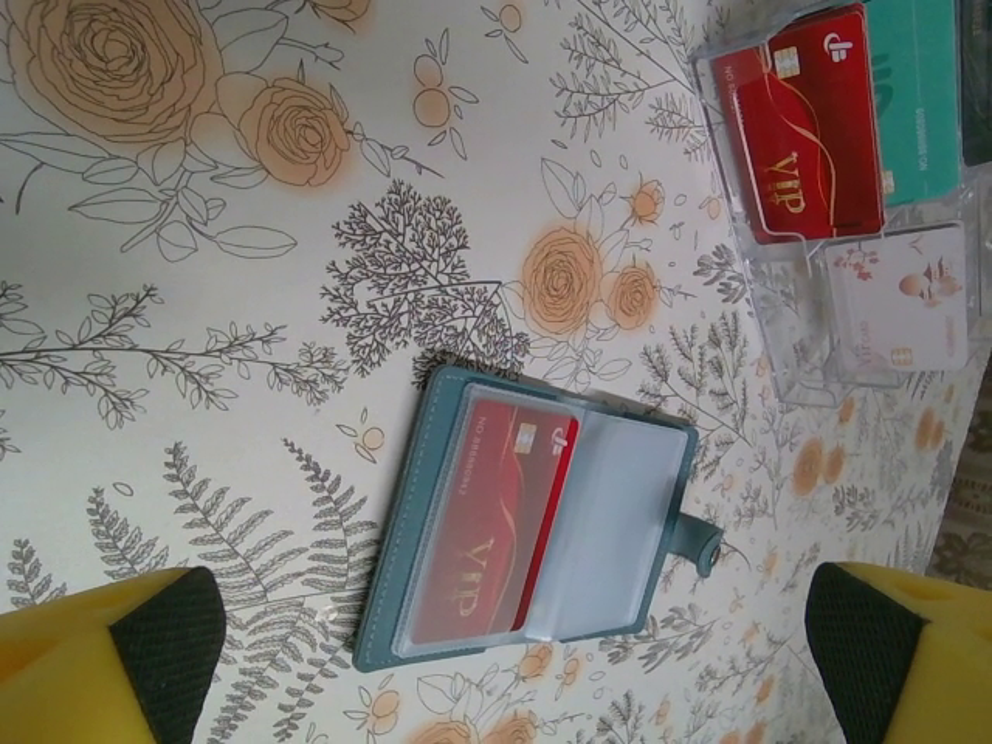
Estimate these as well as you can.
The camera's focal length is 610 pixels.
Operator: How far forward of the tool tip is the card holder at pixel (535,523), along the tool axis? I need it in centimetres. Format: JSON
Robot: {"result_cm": 11.1}
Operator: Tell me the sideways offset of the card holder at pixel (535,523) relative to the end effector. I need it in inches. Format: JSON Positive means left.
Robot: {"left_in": -0.4}
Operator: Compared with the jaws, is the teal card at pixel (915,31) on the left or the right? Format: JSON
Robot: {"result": "right"}
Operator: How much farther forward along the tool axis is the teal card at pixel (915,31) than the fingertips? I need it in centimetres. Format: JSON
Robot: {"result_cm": 18.8}
